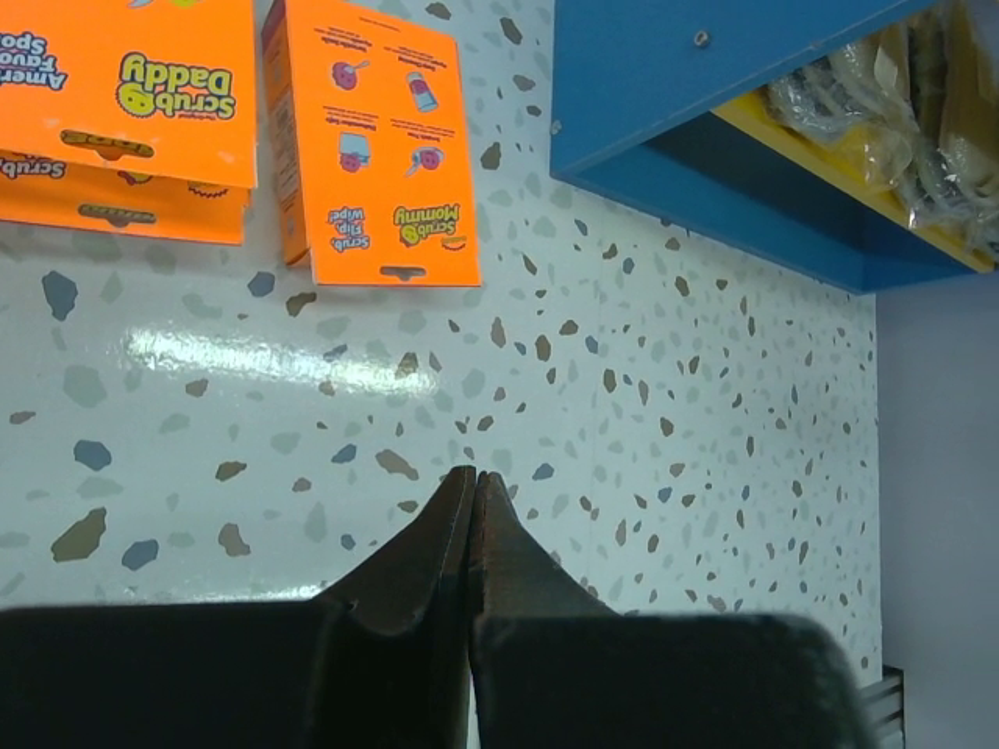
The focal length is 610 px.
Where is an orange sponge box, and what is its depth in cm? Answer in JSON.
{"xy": [130, 94], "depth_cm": 21.8}
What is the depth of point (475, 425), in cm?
40.0
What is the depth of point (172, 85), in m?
0.227
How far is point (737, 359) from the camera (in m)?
0.589
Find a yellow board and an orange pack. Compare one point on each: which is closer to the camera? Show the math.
Yellow board: at (743, 113), depth ~ 36.1 cm
Orange pack: at (376, 195), depth ~ 32.2 cm
Compare the depths: 32.2 < 36.1
Answer: orange pack
